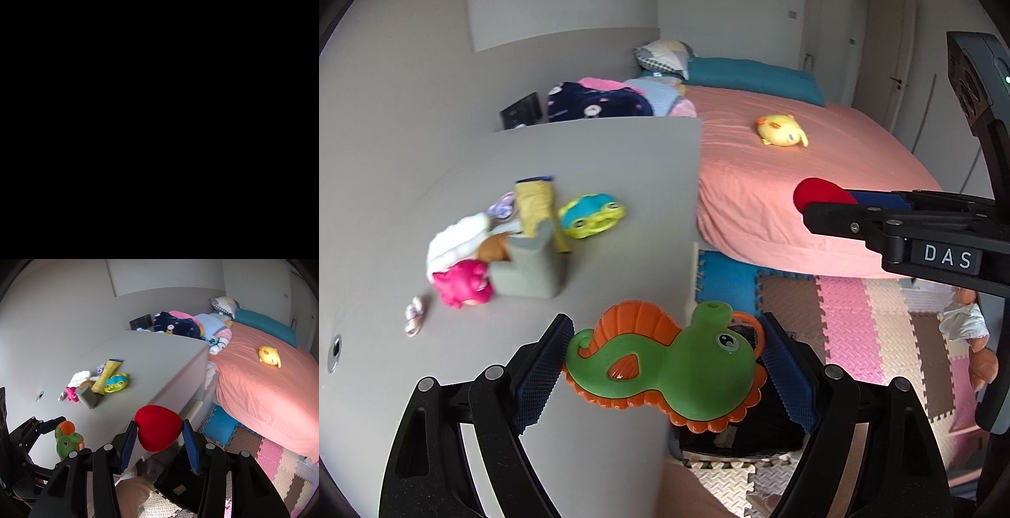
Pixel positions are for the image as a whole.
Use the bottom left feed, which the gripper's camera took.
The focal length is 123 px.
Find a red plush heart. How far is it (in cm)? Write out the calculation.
Location: (158, 430)
Opposite edges: (138, 431), (182, 422)
Span in the image = sqrt((182 - 138)^2 + (431 - 422)^2) = 45 px
Actual span: about 4.2 cm
Depth = focal length * actual span / span in the image = 123 * 4.2 / 45 = 11.5 cm
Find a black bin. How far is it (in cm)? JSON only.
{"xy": [179, 483], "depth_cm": 63.7}
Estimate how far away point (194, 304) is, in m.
1.005
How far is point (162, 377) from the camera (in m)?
0.283
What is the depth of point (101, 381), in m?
0.279
